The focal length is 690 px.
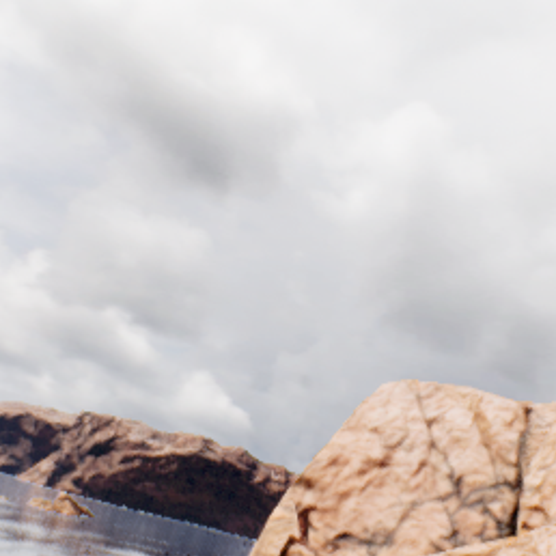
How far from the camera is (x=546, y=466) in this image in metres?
70.1

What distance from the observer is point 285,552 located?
7591cm

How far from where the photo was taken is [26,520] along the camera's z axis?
7054cm

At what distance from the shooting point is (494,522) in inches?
3072

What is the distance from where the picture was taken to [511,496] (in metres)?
78.6
